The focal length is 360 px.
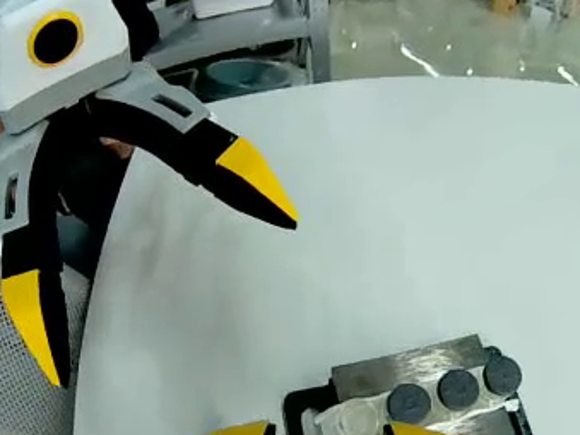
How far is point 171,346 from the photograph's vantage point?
0.732 feet

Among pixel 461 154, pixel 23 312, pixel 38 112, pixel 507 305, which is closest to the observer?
pixel 23 312

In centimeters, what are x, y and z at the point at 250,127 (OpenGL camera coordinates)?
(-4.5, 10.1, -39.5)

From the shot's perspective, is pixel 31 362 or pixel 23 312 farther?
pixel 31 362

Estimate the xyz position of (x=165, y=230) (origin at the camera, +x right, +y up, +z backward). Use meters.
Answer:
(-0.109, -0.010, -0.301)

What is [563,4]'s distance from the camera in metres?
2.92

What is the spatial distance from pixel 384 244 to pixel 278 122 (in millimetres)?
202

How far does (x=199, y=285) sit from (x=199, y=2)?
963mm

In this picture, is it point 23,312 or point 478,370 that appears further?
point 478,370

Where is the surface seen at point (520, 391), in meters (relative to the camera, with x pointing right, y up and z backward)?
(0.140, -0.105, -0.169)

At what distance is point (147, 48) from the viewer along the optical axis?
878mm

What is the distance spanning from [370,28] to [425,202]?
117.47 inches

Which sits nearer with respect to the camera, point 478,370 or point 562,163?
point 478,370

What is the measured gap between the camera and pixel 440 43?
2443 millimetres

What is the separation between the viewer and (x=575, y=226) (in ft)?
0.81

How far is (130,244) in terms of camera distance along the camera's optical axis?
0.969 feet

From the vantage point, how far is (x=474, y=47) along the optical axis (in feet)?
7.83

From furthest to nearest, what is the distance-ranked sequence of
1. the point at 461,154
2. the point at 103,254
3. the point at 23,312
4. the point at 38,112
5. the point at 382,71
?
the point at 382,71 → the point at 461,154 → the point at 103,254 → the point at 38,112 → the point at 23,312

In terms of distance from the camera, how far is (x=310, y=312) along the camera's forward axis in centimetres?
23.0

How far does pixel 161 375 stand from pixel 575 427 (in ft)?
0.89

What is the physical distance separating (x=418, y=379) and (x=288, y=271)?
12.8 centimetres

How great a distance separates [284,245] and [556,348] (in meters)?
0.21

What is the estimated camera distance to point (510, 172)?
302 millimetres
